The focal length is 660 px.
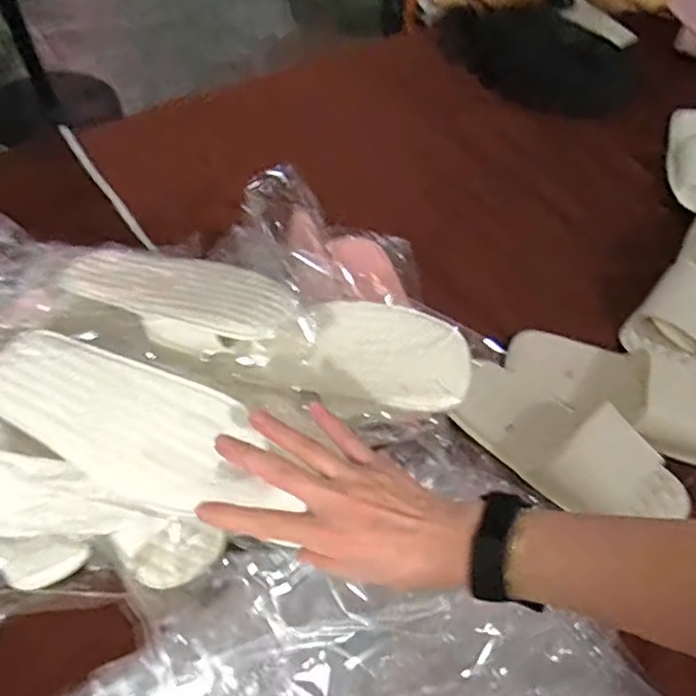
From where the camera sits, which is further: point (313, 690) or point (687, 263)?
point (687, 263)

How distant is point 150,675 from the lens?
0.513 meters

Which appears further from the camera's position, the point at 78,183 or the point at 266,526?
the point at 78,183

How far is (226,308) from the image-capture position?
1.851 feet

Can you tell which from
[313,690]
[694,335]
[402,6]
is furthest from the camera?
[402,6]

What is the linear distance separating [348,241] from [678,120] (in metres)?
0.607

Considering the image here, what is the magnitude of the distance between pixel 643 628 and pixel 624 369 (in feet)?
1.350

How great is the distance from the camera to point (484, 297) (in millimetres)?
801

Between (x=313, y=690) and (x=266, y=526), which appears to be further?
(x=313, y=690)

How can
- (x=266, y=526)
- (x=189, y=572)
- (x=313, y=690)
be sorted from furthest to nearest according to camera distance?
(x=189, y=572), (x=313, y=690), (x=266, y=526)

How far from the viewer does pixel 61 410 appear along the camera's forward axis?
1.671ft

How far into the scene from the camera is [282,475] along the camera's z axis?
1.407 feet

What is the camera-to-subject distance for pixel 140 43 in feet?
7.270

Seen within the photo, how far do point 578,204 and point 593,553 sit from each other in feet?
1.955

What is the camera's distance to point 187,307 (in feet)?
1.851

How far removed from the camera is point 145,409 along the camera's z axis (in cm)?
50.4

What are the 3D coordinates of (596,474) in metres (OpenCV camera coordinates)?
(0.251, 0.129, 0.653)

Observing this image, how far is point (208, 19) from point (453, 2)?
1219mm

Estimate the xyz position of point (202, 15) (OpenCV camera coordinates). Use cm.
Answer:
(-44.9, -102.0, 212.9)

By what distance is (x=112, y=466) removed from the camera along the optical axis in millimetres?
487

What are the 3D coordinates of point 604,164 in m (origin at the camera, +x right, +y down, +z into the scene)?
(0.353, -0.249, 0.920)

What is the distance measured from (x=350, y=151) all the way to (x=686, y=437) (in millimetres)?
540

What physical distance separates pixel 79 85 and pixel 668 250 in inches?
75.02
